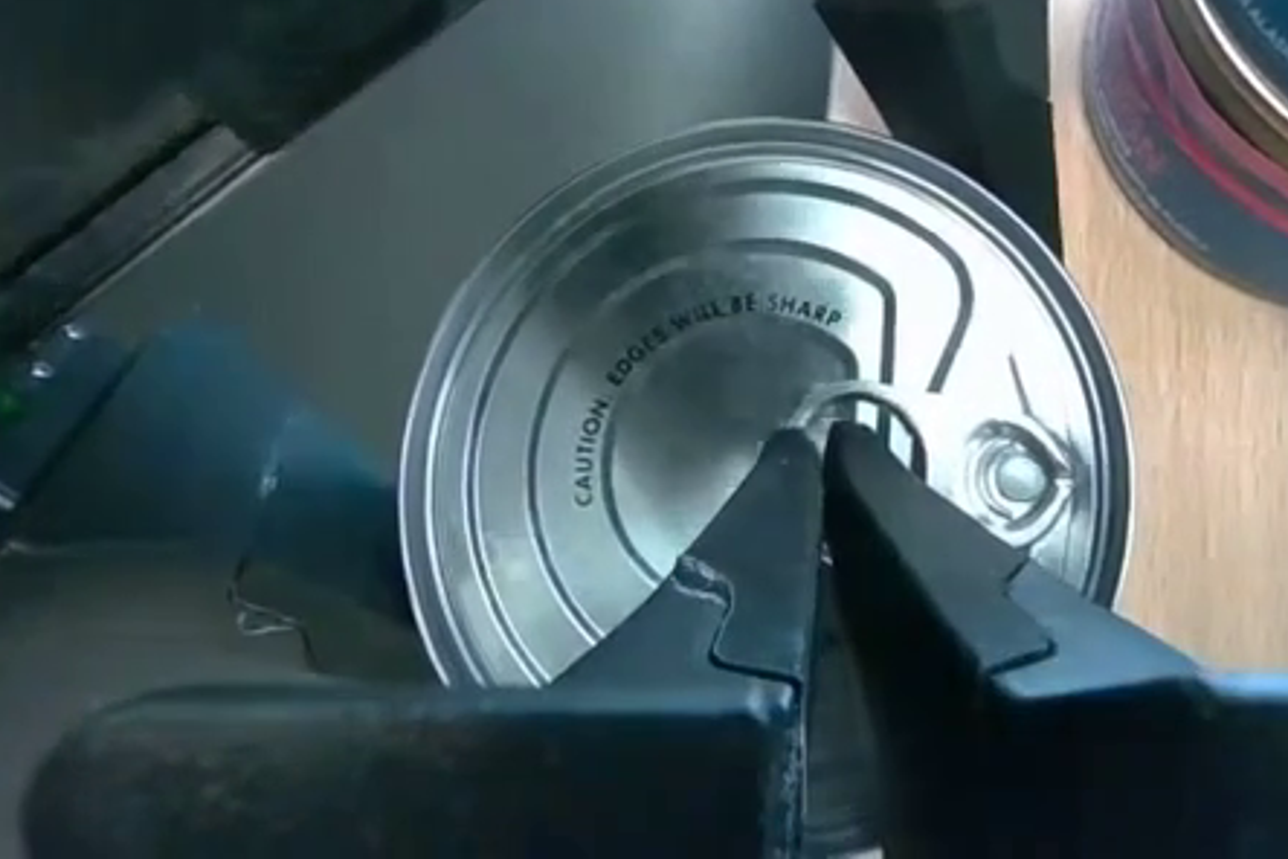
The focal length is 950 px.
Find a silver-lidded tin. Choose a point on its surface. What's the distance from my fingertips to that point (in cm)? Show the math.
Where the fingertips would meet: pixel (843, 497), depth ≈ 10.9 cm
Silver-lidded tin: pixel (773, 259), depth ≈ 10.8 cm
Forward = object depth - fingertip depth = 10.8 - 10.9 = -0.1 cm
Right of the fingertips ≈ -0.8 cm
Down from the fingertips ≈ -2.7 cm
Total distance = √(forward² + right² + down²) = √((-0.1)² + (-0.8)² + (-2.7)²) = 2.8 cm
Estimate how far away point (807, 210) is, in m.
0.108
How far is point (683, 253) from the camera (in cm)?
10.8
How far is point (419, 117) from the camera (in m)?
0.263
